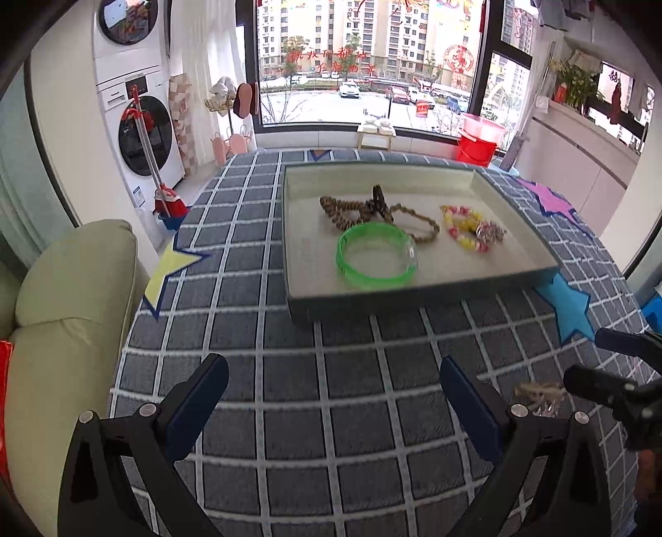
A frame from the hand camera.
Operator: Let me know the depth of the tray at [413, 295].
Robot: Its depth is about 7.1 in.
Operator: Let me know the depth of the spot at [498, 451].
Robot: Its depth is about 2.0 in.
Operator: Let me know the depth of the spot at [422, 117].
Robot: Its depth is about 64.9 in.
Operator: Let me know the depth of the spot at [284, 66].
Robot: Its depth is about 53.2 in.
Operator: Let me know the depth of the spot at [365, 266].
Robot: Its depth is about 8.8 in.
